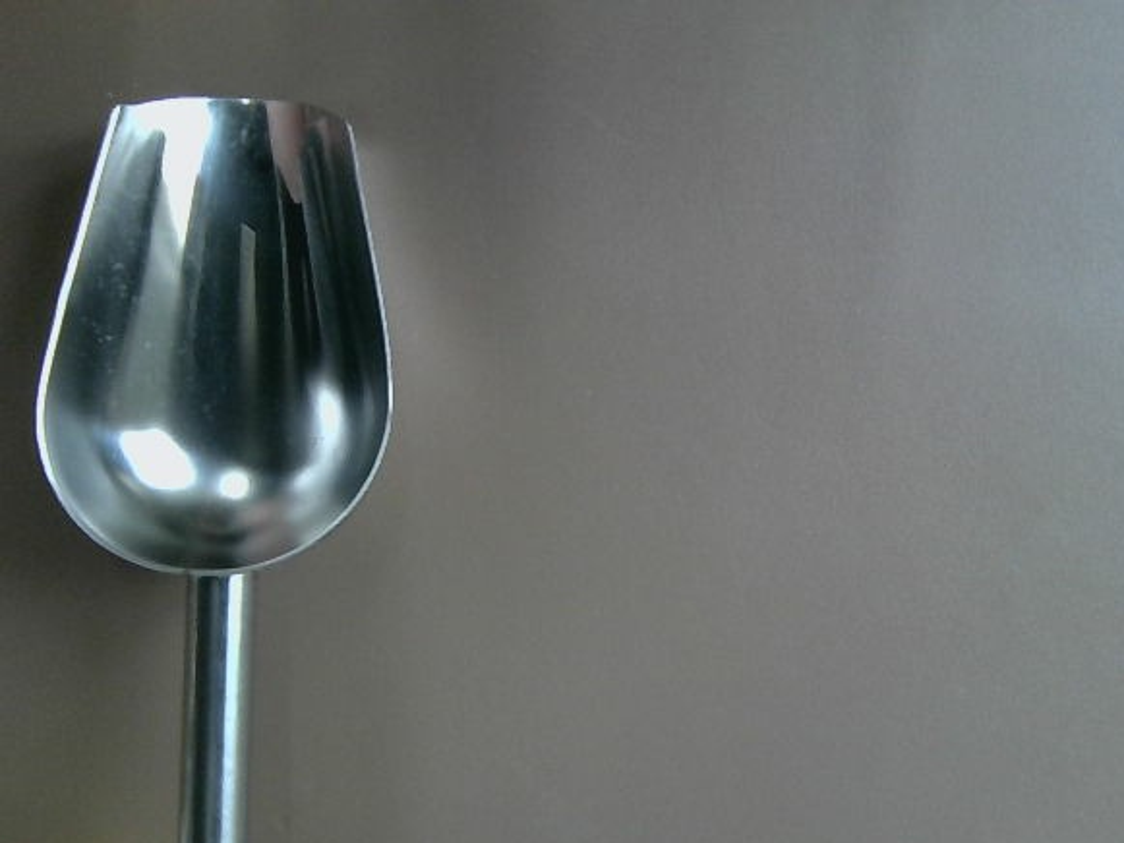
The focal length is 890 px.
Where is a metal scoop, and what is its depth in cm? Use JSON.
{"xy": [211, 385], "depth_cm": 27.5}
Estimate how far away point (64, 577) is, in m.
0.294
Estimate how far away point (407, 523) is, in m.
0.302
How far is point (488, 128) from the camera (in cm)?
29.2
